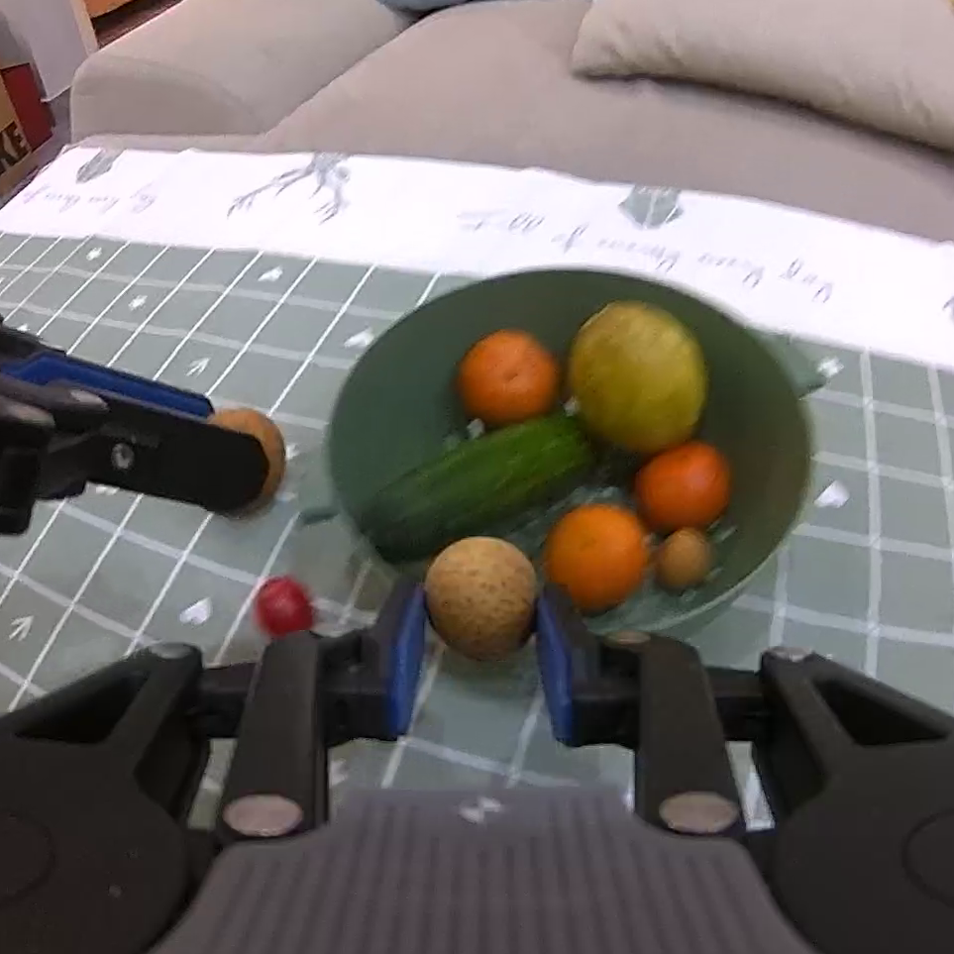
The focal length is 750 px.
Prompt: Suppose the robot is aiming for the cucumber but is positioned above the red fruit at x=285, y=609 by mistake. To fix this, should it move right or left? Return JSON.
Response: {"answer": "right"}

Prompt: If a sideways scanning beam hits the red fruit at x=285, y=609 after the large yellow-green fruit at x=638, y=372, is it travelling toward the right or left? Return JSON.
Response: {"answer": "left"}

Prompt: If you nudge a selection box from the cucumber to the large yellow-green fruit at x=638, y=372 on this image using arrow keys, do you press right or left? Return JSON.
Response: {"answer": "right"}

